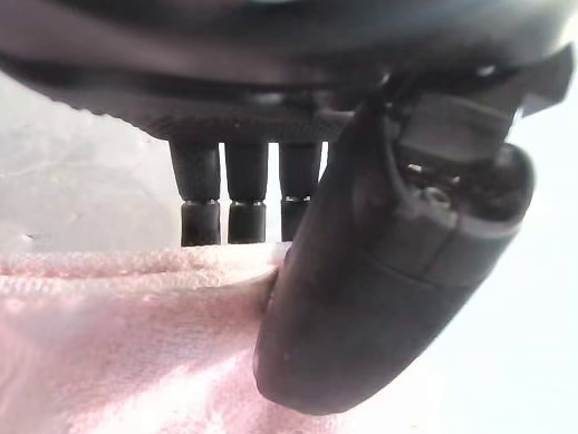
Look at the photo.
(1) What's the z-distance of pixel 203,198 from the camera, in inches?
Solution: 5.3 inches.
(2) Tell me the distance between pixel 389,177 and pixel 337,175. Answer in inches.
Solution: 0.4 inches.
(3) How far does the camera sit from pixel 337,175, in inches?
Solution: 2.4 inches.
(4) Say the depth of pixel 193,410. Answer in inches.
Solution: 4.3 inches.
